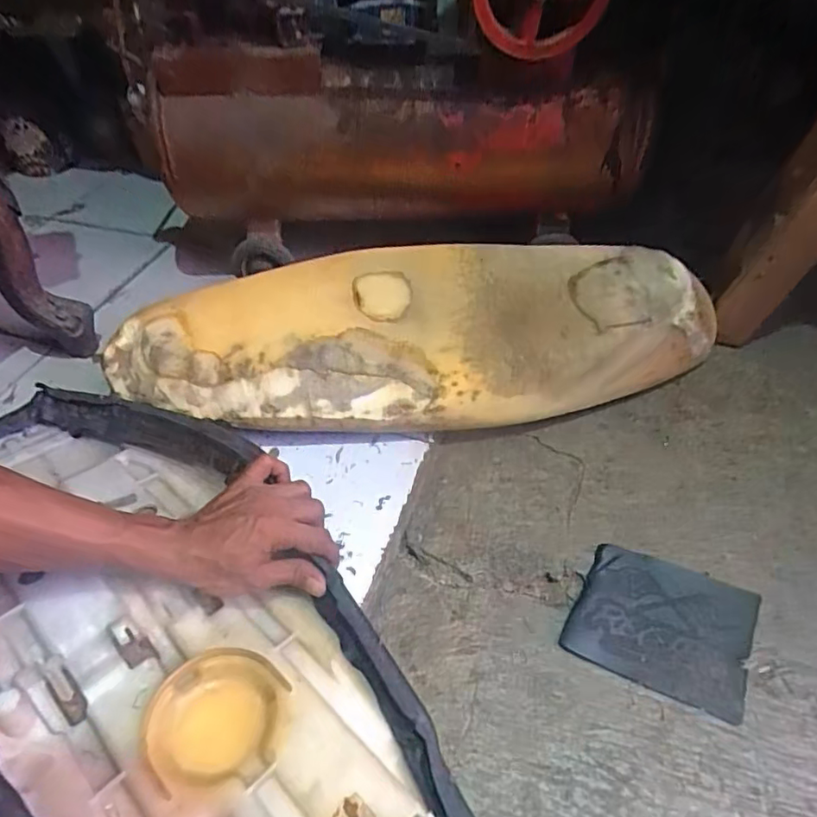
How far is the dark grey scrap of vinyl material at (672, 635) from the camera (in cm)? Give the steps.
Endpoints: (572, 606), (747, 682)
Actual span ≈ 18.0 cm
Span in pixels = √((747 − 572)² + (682 − 606)²) = 191 px
Focal length ≈ 560 px
Distance from the camera = focal length × actual span / span in pixels = 560 × 18.0 / 191 = 52.8 cm
